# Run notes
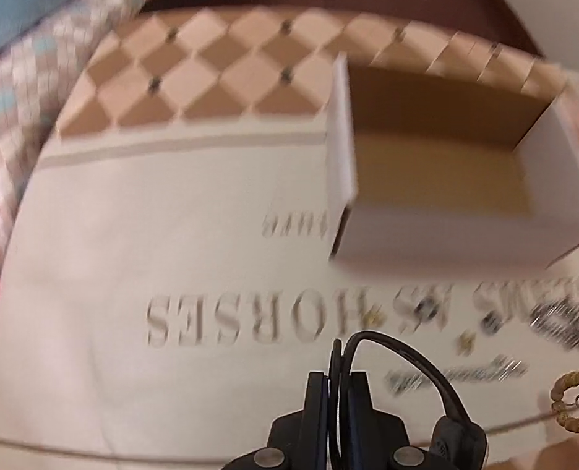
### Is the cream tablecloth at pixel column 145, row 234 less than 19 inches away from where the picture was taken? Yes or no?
yes

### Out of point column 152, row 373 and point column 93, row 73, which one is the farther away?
point column 93, row 73

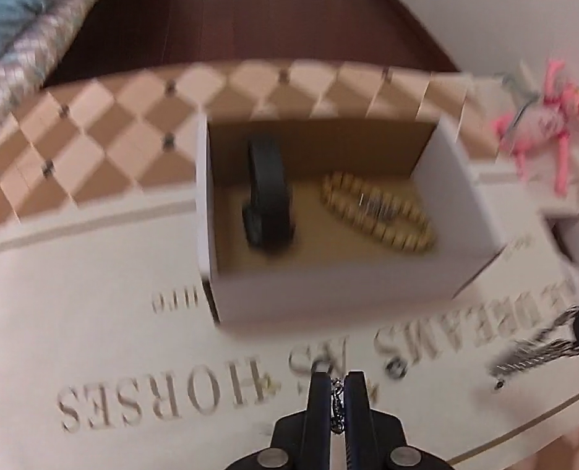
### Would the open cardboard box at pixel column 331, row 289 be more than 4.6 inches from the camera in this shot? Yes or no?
yes

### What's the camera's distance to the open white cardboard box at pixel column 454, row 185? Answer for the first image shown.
around 10.9 inches

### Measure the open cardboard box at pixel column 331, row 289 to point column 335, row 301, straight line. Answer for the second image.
around 0.9 inches

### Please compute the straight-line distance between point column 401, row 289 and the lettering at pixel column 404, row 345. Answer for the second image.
around 1.7 inches

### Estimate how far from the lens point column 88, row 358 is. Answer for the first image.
around 8.5 inches

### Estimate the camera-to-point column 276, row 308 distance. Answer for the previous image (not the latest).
around 9.2 inches

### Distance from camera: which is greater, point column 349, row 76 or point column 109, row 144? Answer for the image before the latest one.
point column 109, row 144

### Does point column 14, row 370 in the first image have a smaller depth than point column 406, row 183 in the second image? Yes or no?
yes

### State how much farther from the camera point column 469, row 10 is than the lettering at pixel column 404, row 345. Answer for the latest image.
around 30.6 inches

